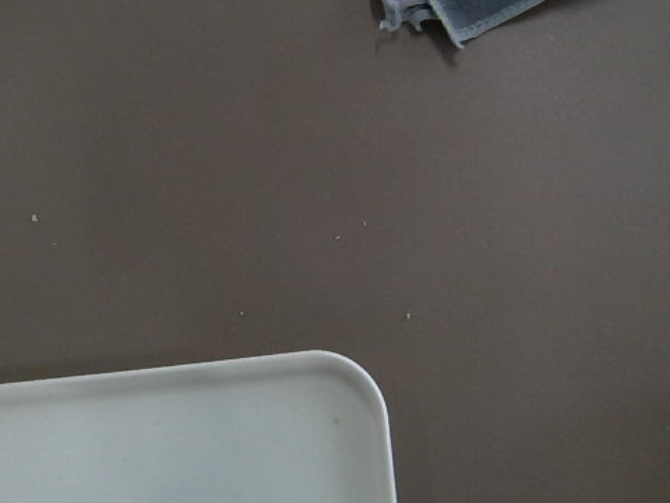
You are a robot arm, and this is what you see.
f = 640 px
point [546, 214] depth (from camera): 31.4 centimeters
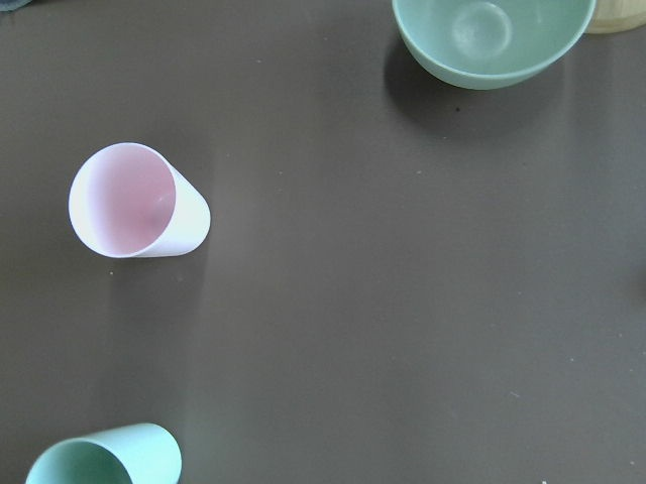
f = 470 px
point [284, 322] depth (from camera): 35.9 centimeters
